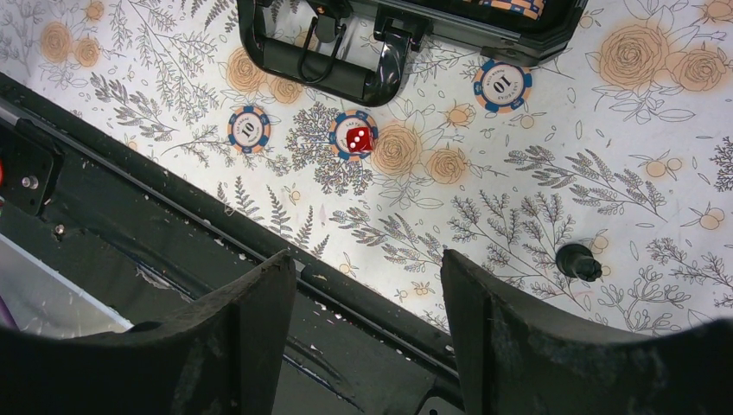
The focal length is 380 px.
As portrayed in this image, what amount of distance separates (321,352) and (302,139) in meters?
0.18

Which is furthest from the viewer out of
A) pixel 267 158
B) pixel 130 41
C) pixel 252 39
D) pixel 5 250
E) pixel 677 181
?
pixel 5 250

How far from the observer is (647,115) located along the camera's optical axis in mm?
249

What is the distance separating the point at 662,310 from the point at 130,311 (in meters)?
0.45

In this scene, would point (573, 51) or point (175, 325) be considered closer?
point (175, 325)

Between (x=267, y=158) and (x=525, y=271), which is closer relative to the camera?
(x=525, y=271)

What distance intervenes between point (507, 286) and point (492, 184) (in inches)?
7.33

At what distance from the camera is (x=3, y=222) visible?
39.4 cm

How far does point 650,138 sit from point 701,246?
7.9cm

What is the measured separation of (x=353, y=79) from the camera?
0.899 ft

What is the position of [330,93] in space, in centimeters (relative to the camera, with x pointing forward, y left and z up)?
(29.1, 3.1, 9.2)

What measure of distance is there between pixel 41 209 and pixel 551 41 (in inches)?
18.95

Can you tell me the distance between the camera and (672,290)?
252mm

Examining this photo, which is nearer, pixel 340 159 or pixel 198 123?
pixel 340 159

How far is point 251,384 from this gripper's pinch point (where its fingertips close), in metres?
0.07

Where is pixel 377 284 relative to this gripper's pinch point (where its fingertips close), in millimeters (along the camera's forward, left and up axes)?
(153, -7, -40)

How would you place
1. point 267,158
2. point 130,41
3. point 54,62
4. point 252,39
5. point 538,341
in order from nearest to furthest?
1. point 538,341
2. point 252,39
3. point 267,158
4. point 130,41
5. point 54,62

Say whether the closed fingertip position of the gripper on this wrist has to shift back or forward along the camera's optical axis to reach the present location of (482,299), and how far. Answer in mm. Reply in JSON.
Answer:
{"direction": "back", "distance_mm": 55}

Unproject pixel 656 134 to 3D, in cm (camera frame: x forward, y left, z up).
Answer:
(24.8, -19.2, 5.2)

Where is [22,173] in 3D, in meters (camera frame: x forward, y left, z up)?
(0.377, 0.354, 0.039)

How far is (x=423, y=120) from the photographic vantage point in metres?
0.28

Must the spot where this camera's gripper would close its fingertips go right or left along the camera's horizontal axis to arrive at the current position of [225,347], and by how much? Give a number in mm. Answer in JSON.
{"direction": "left", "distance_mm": 30}

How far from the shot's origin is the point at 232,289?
0.334 ft

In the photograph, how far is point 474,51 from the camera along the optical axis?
27.3 centimetres

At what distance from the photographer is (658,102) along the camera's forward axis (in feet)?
0.81

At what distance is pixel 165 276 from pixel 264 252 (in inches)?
4.17

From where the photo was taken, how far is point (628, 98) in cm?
25.1
